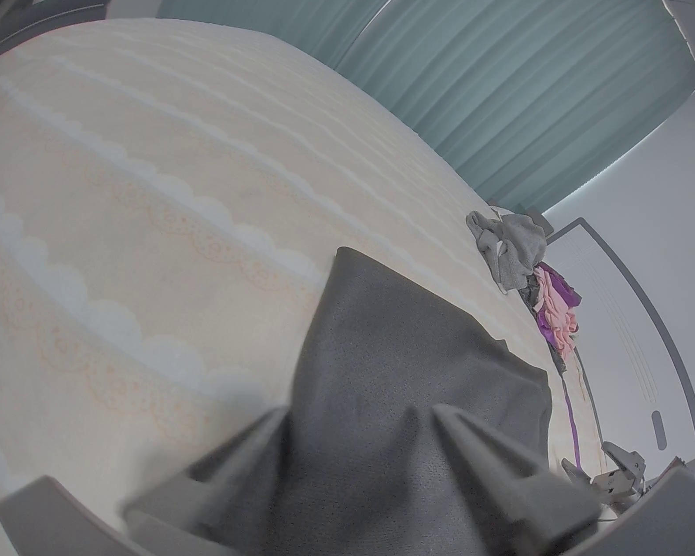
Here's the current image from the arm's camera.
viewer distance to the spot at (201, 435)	6.2 cm
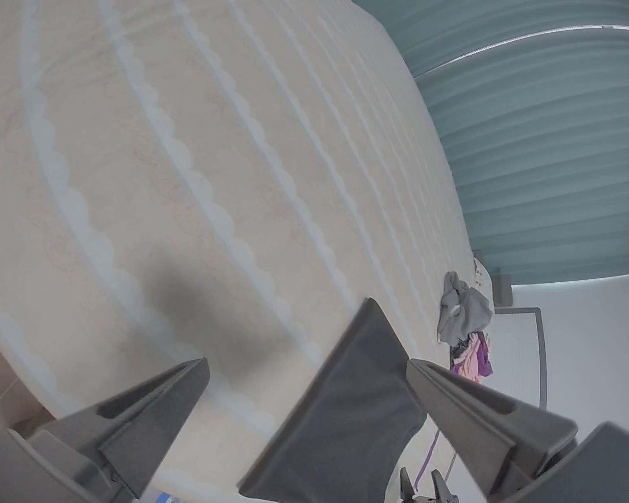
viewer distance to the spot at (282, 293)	17.7 cm
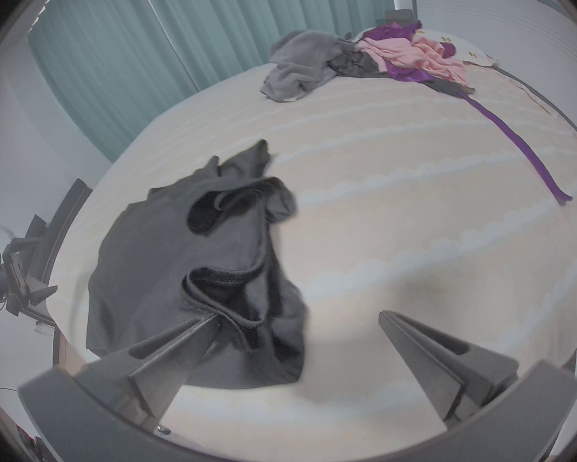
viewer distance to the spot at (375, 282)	10.1 cm
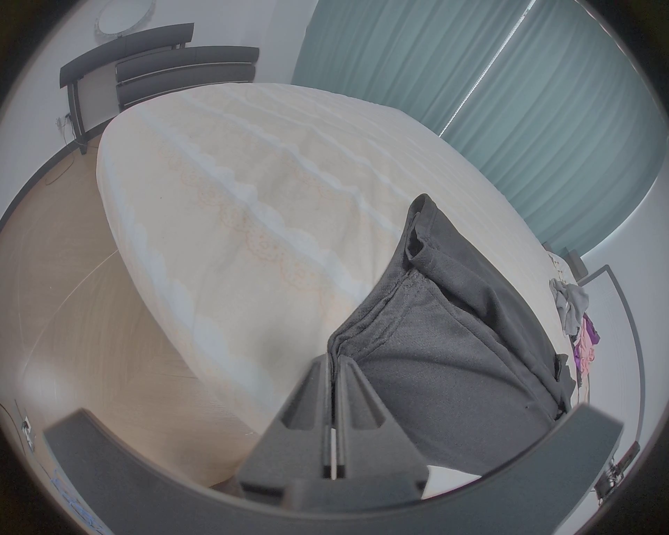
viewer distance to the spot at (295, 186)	13.7 cm
